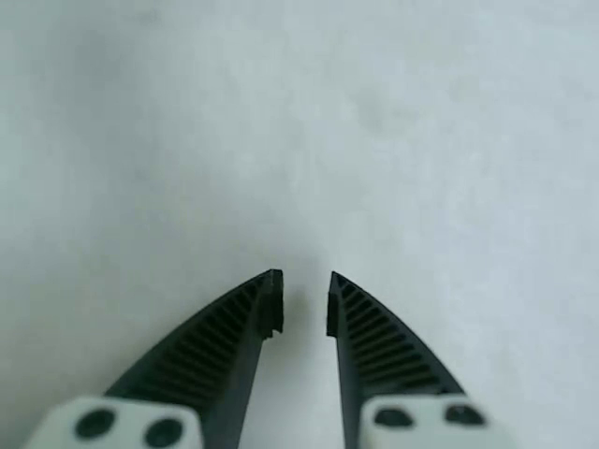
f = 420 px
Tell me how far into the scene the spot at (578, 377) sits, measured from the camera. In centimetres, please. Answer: 14.4 centimetres
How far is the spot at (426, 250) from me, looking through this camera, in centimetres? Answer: 14.6 centimetres
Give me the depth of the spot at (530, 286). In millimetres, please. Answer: 143 millimetres
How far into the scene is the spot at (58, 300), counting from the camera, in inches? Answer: 5.5 inches
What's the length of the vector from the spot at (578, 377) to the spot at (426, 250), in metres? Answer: 0.067 metres
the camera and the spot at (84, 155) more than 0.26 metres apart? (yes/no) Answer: no
